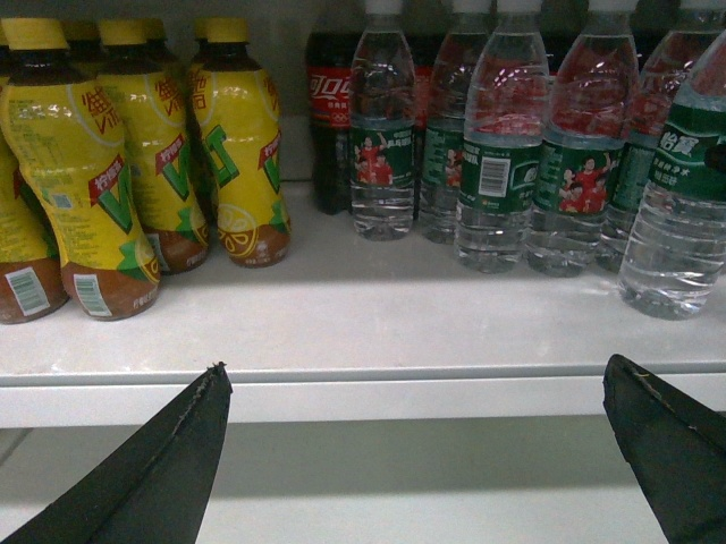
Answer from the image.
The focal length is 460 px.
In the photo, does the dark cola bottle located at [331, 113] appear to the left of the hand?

yes

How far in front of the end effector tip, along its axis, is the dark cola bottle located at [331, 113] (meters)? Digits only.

0.412

